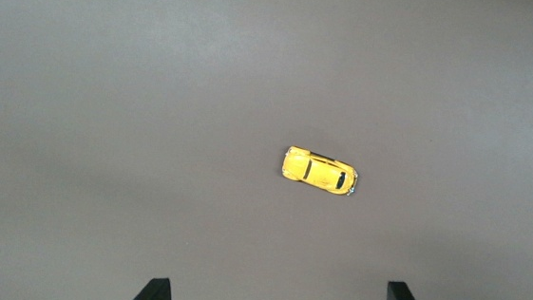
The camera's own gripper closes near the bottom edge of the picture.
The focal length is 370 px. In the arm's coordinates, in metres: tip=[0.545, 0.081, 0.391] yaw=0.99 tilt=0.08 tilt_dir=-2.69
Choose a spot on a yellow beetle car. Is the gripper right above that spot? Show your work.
Yellow beetle car: pixel (330, 175)
Going straight down, the gripper lands at: (312, 178)
Offset right in the image ≈ 0.024 m
Offset up in the image ≈ 0.004 m
Image right, in the arm's axes = (cos(yaw), sin(yaw)) = (cos(0.99), sin(0.99)) = (0.549, 0.836)
Image up, in the arm's axes = (-sin(yaw), cos(yaw)) = (-0.836, 0.549)
Move = offset right × image right + offset up × image up = 0.024 × (0.549, 0.836) + 0.004 × (-0.836, 0.549) = (0.010, 0.022) m
Target = tip + move = (0.545, 0.081) + (0.010, 0.022) = (0.555, 0.103) m
Length of the move = √(0.010² + 0.022²) = 0.024 m
Lined up (within 0.02 m)? 0.024 ≥ 0.02, so no
